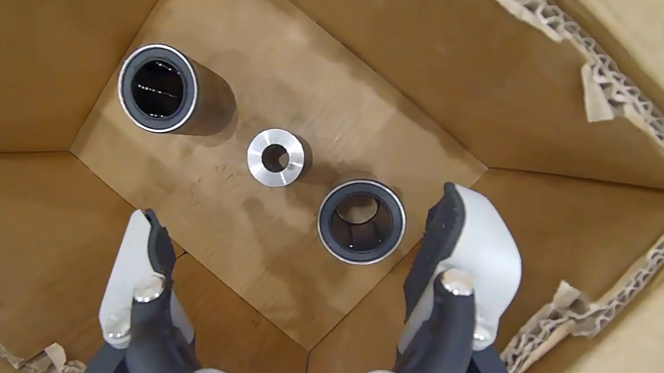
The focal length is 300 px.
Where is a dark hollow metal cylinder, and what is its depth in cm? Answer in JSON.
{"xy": [165, 92], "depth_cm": 20.4}
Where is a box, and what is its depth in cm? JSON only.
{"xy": [384, 34], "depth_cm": 16.1}
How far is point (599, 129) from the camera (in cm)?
9.5
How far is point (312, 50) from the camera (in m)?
0.227
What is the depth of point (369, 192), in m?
0.171
